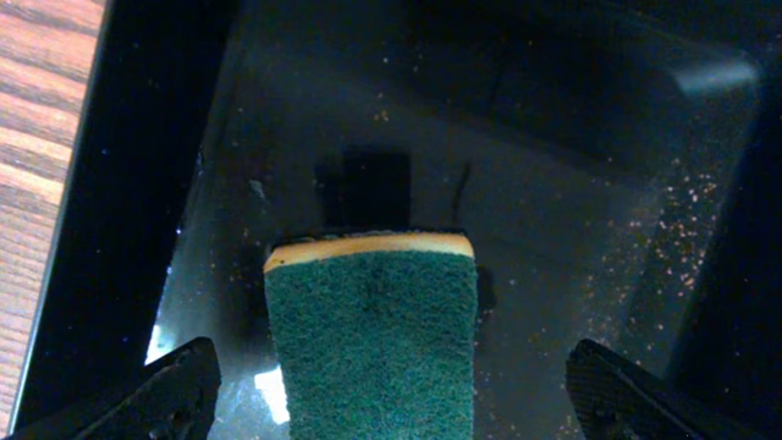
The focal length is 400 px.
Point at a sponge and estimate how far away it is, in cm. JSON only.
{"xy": [372, 330], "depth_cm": 9.5}
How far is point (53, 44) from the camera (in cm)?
11.1
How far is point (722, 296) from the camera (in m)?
0.134
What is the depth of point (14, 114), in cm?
11.2
